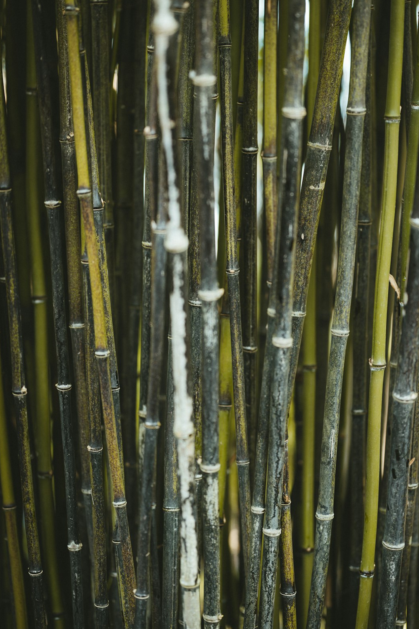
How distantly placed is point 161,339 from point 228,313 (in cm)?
27

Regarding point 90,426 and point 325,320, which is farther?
point 325,320

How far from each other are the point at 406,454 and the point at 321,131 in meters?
0.40

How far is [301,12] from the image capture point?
0.52 meters

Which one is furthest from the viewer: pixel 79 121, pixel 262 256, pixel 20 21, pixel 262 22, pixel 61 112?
pixel 262 22

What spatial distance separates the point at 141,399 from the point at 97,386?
0.09 metres

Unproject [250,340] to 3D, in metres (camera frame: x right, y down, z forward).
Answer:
(0.06, 0.04, 0.84)

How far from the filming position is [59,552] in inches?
39.1

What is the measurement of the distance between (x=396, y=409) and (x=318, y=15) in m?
0.53

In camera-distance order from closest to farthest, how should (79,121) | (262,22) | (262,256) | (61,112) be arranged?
(79,121) < (61,112) < (262,256) < (262,22)

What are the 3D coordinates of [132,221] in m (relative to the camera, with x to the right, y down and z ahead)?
(-0.13, -0.16, 0.96)

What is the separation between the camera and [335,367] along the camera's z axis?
71 cm

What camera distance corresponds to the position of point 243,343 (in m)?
0.85

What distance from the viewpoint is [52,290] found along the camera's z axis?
0.85 meters

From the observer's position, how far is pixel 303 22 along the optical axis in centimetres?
53

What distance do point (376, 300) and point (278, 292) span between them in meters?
0.18

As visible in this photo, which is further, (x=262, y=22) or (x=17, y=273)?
(x=262, y=22)

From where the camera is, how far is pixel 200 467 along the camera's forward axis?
0.68 metres

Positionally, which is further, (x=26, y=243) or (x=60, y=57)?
(x=26, y=243)

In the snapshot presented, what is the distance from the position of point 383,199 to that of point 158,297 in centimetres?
33

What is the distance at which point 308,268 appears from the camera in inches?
27.4

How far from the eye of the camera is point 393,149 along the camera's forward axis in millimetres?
687

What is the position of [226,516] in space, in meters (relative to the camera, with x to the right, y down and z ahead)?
(0.03, 0.35, 0.96)
